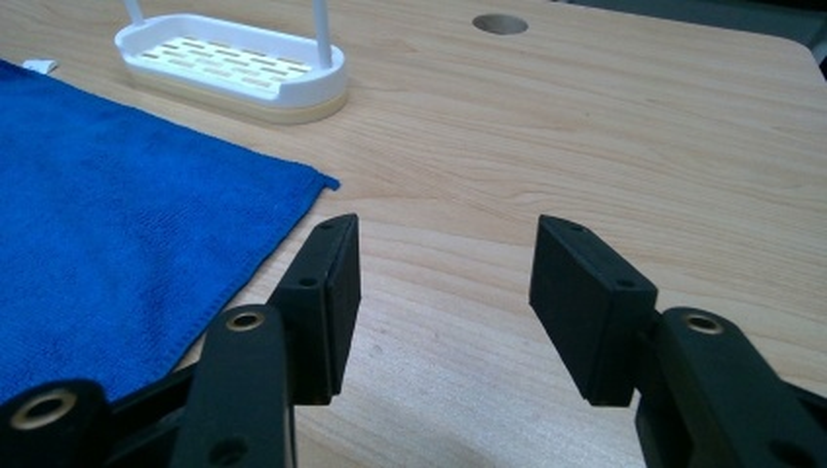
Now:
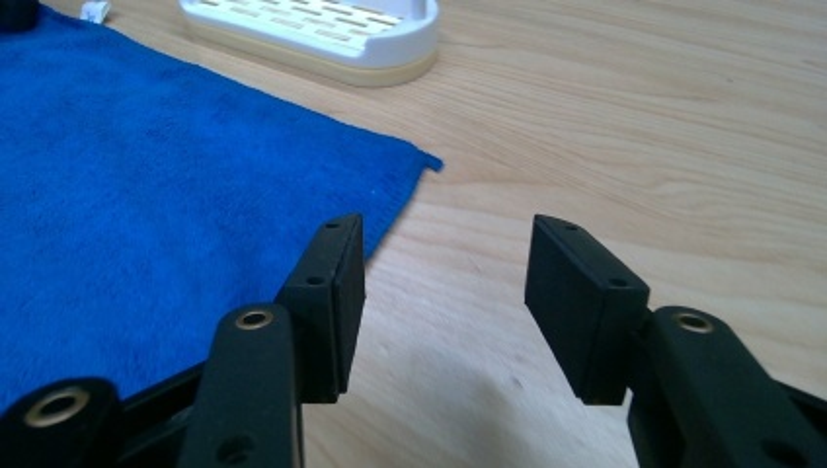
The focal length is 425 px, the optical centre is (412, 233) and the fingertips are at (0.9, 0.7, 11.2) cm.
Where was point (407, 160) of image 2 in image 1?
[307, 181]
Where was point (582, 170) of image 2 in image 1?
[456, 186]
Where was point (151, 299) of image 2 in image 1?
[74, 297]
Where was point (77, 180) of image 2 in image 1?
[14, 204]
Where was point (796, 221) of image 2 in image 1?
[620, 219]
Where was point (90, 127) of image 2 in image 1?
[29, 160]
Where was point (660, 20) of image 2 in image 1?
[539, 68]
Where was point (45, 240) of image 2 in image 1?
out of view
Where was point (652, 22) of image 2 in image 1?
[533, 70]
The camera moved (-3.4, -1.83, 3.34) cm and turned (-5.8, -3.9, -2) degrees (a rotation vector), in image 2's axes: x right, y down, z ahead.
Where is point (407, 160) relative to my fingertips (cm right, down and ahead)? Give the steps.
Match in image 1: (307, 181)
Lens distortion: small
Corrected for the turn = (307, 181) rotated by (5.8, 3.9, 2) degrees = (338, 135)
Shift in x = 338 − 407 = -69 px
Pixels from centre = 338 − 412 = -74 px
Depth = (focal length × move right − pixels from centre × move ahead) ÷ shift = (425 × (-3.4) − (-74) × 3.34) ÷ (-69) = (-1445 − (-247.16)) ÷ (-69) = -1197.84 ÷ (-69) = 17.4 cm
Right of the camera = (x − centre x) × depth ÷ focal length = (407 − 412) × 17.4 ÷ 425 = -0.2 cm
Down from the camera = (y − centre y) × depth ÷ focal length = (160 − 233) × 17.4 ÷ 425 = -3.0 cm
From the fingertips = (right, down, depth) − fingertips = (-0.2, -3.0, 17.4) − (0.9, 0.7, 11.2) = (-1.1, -3.7, 6.2) cm
Would the fingertips close on that exact spot? no
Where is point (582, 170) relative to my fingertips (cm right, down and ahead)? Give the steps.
Match in image 1: (456, 186)
Lens distortion: small
Corrected for the turn = (456, 186) rotated by (5.8, 3.9, 2) degrees = (489, 143)
Shift in x = 489 − 582 = -93 px
Pixels from centre = 489 − 412 = 77 px
Depth = (focal length × move right − pixels from centre × move ahead) ÷ shift = (425 × (-3.4) − 77 × 3.34) ÷ (-93) = (-1445 − 257.18) ÷ (-93) = -1702.18 ÷ (-93) = 18.3 cm
Right of the camera = (x − centre x) × depth ÷ focal length = (582 − 412) × 18.3 ÷ 425 = 7.3 cm
Down from the camera = (y − centre y) × depth ÷ focal length = (170 − 233) × 18.3 ÷ 425 = -2.7 cm
From the fingertips = (right, down, depth) − fingertips = (7.3, -2.7, 18.3) − (0.9, 0.7, 11.2) = (6.4, -3.4, 7.1) cm
Would the fingertips close on that exact spot? no
